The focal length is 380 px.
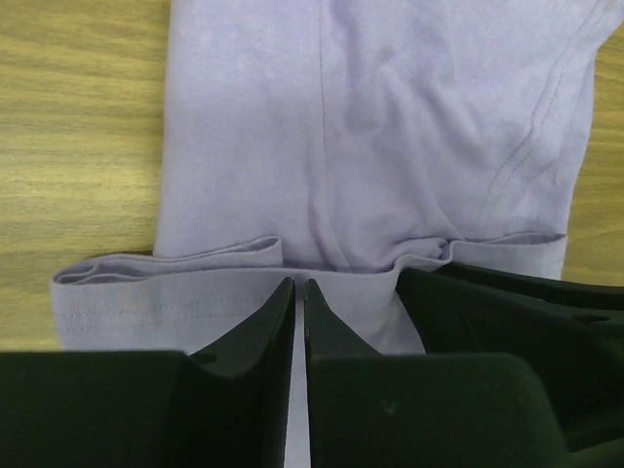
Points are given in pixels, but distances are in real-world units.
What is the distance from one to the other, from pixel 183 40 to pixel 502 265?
177 millimetres

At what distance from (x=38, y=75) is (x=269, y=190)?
0.302ft

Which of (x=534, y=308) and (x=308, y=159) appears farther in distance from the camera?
(x=308, y=159)

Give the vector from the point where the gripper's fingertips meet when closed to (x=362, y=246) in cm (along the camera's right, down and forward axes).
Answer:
(2.8, -1.5, 2.6)

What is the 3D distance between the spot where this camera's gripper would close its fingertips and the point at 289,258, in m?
0.02

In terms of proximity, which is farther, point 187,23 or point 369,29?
point 369,29

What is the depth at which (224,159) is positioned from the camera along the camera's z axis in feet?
0.49

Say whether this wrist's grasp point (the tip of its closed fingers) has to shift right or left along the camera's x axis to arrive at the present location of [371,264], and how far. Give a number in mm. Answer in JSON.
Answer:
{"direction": "right", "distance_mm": 33}

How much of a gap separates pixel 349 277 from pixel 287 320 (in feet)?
0.23

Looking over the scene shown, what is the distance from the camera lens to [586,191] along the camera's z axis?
0.733 ft

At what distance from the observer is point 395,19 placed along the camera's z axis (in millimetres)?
162

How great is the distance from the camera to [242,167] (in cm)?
15.2

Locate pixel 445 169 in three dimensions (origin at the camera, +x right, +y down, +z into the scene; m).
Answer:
(0.063, -0.034, 0.185)

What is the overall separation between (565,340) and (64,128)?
0.605 ft

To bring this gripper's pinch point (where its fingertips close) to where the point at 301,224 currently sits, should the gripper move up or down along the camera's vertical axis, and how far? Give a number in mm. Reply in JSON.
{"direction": "up", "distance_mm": 25}

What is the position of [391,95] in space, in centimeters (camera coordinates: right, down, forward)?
(3.4, -6.4, 16.8)

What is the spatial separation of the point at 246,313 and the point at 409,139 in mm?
106

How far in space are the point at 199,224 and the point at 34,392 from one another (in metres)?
0.12

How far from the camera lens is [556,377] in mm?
116

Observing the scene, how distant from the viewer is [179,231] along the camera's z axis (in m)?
0.15

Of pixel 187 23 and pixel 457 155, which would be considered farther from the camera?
pixel 457 155

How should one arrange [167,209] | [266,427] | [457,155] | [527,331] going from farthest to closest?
[457,155]
[167,209]
[527,331]
[266,427]

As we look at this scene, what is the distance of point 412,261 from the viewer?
0.18 meters

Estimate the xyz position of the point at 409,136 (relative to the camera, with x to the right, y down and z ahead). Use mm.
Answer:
(43, -46, 173)

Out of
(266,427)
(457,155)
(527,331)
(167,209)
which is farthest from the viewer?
(457,155)

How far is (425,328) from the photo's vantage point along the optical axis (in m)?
0.16

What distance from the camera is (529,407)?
3.1 cm
